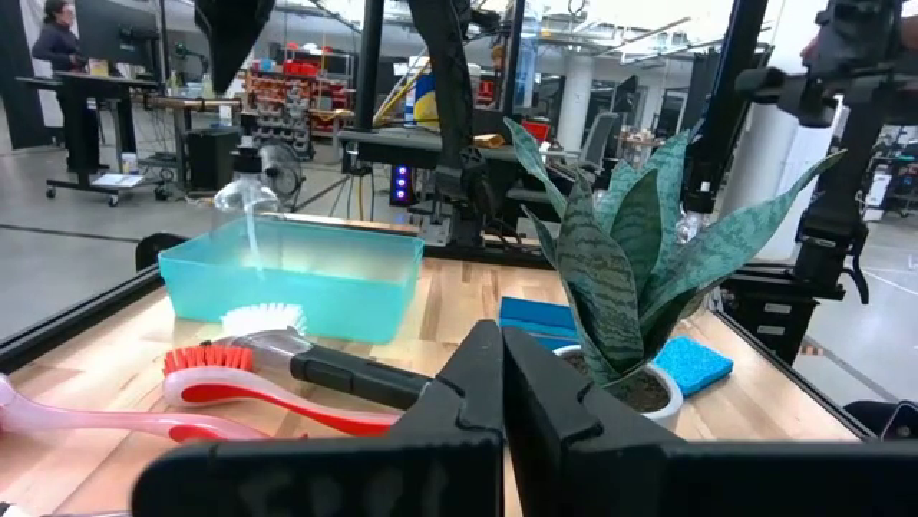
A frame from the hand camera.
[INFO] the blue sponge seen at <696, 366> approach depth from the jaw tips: 0.312 metres
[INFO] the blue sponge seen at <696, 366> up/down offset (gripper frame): down 0.206 metres
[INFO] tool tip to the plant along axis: 0.184 metres
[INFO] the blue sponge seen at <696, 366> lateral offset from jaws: right 0.228 metres
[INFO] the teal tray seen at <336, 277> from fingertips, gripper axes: left 0.135 metres, down 0.114 metres, forward 0.326 metres
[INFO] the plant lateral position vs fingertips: right 0.104 metres
